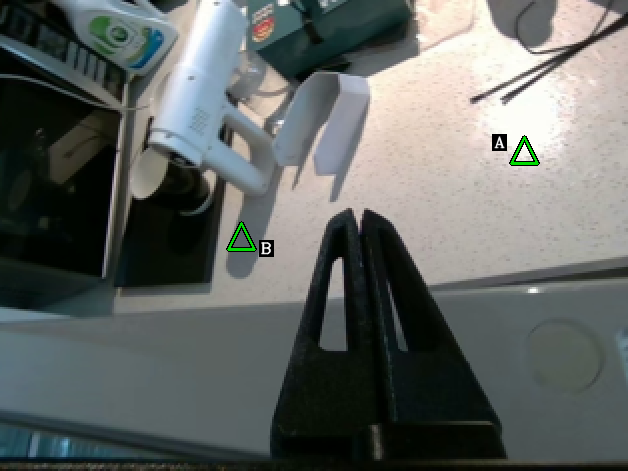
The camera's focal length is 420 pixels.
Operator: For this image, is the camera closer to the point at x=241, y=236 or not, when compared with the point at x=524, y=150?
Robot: No.
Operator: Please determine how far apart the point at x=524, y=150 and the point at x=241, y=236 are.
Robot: About 40.4 cm, straight-line.
